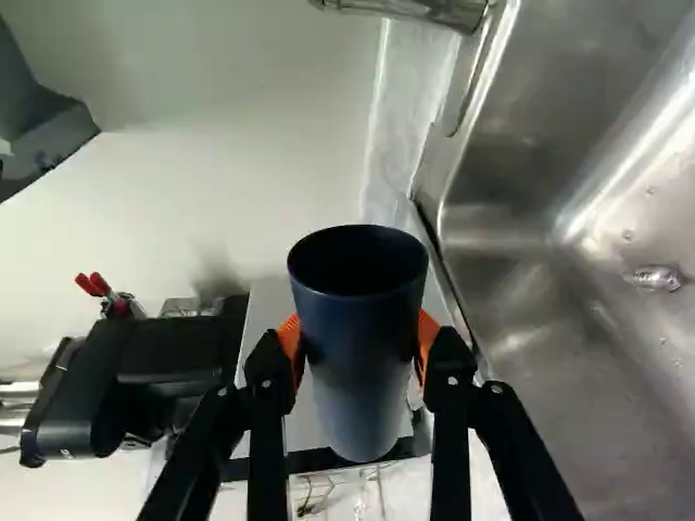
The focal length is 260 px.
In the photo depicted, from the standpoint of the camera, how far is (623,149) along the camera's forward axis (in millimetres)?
305

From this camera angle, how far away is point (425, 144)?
434 mm

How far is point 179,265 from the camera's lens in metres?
0.631

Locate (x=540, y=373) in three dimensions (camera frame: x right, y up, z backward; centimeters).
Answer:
(20.2, -11.4, -28.5)

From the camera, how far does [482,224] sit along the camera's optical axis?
0.398 meters

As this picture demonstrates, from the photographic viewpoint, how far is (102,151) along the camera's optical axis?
1.385 ft

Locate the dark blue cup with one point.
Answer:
(359, 337)

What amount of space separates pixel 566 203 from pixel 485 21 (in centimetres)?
25.8

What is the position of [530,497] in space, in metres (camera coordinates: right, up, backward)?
(0.056, -0.073, -0.082)

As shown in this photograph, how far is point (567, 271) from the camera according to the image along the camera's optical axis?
366 mm

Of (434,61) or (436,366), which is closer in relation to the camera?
(436,366)

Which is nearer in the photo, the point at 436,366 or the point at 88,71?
the point at 436,366

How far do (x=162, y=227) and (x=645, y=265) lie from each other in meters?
0.802

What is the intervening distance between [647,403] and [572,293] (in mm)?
138

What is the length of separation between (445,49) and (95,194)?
64.5 centimetres

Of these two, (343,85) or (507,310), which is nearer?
(507,310)

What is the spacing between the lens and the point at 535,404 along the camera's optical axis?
267 millimetres

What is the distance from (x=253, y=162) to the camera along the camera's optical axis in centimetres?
46.7
